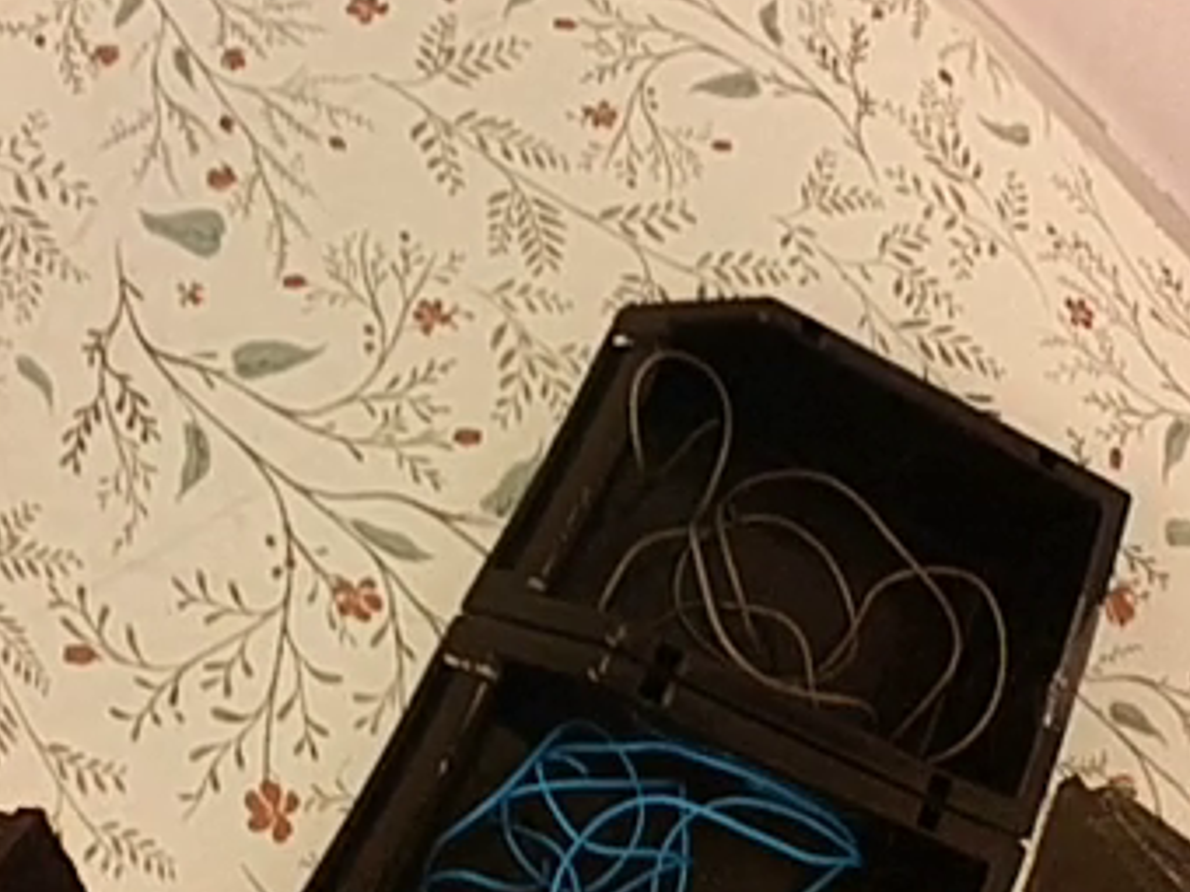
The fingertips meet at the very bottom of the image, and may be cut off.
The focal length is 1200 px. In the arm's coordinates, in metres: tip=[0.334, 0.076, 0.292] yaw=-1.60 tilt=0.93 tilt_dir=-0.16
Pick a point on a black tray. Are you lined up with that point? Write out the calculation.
Black tray: pixel (981, 498)
Spot straight below the gripper: (402, 860)
Gap right in the image ≈ 0.189 m
Gap up in the image ≈ 0.108 m
Image right, in the arm's axes = (cos(yaw), sin(yaw)) = (cos(-1.60), sin(-1.60)) = (-0.029, -1.000)
Image up, in the arm's axes = (-sin(yaw), cos(yaw)) = (1.000, -0.029)
Move = gap right × image right + gap up × image up = 0.189 × (-0.029, -1.000) + 0.108 × (1.000, -0.029) = (0.103, -0.192) m
Target = tip + move = (0.334, 0.076) + (0.103, -0.192) = (0.437, -0.116) m
Distance to move = √(0.103² + (-0.192)²) = 0.218 m
Lined up (within 0.02 m)? 0.218 ≥ 0.02, so no
